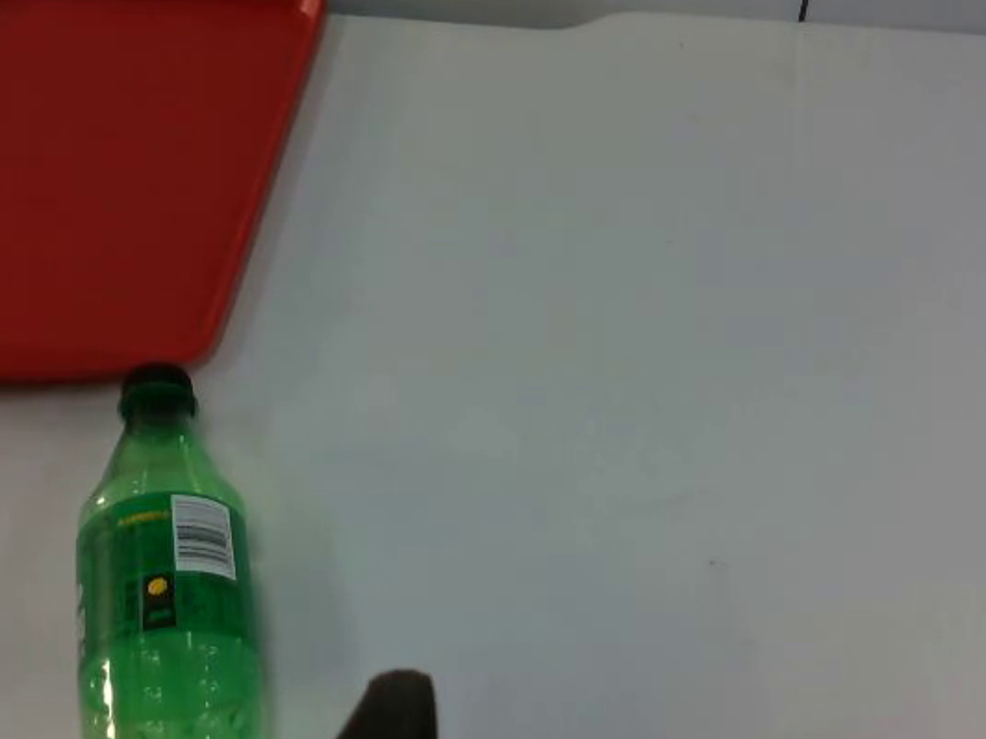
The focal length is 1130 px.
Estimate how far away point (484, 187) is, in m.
0.607
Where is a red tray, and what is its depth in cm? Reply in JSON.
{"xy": [93, 110], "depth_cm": 64.8}
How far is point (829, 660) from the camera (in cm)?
42.7
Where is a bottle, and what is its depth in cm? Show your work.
Pixel: (164, 589)
Edges: (78, 610), (252, 606)
Size in pixels = √((252 - 78)² + (610 - 606)²) = 174 px
Real size ≈ 5.8 cm
Distance = focal length × real size / size in pixels = 1130 × 5.8 / 174 = 37.7 cm
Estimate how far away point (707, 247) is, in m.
0.574
